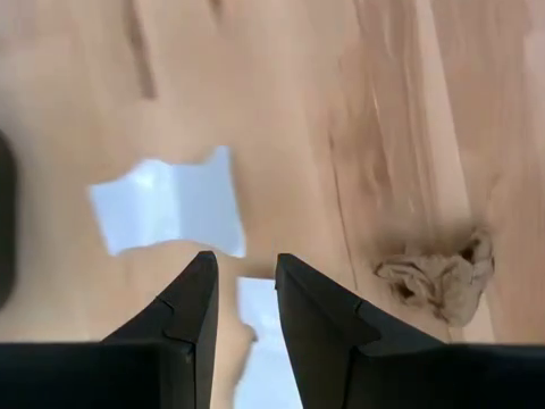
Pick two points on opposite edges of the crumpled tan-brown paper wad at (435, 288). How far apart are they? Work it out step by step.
True span ≈ 5.6 cm
Opposite edges: (401, 299), (493, 271)
Span in pixels = √((493 - 401)² + (299 - 271)²) = 96 px
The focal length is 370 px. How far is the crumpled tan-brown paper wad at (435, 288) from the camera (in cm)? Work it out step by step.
Distance = focal length · true span / span in pixels = 370 · 5.6 / 96 = 21.6 cm
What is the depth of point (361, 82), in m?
0.23
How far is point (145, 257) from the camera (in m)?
0.25
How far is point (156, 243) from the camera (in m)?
0.25
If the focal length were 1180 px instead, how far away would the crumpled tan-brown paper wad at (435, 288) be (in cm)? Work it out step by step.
Distance = focal length · true span / span in pixels = 1180 · 5.6 / 96 = 68.8 cm
